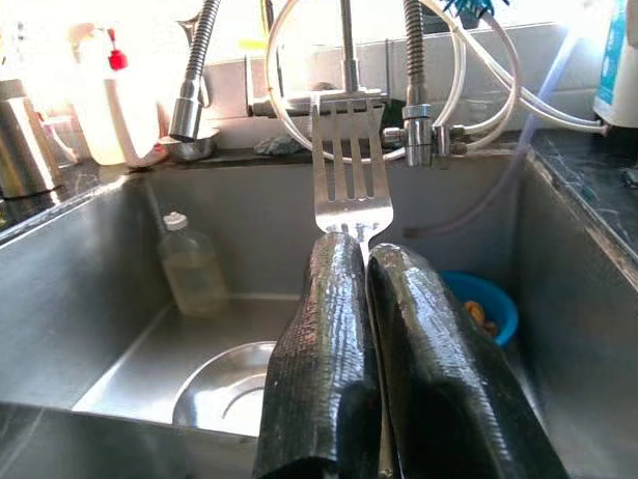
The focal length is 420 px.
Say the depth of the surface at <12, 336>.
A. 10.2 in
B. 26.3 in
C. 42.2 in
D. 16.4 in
D
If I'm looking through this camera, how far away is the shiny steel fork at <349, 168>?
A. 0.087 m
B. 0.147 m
B
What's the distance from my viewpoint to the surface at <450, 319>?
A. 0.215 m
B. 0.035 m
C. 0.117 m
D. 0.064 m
D
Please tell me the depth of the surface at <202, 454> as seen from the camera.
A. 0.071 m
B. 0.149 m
B
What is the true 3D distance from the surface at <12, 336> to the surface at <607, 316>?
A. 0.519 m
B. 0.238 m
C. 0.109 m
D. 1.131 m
A
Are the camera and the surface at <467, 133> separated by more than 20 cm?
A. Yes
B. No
A
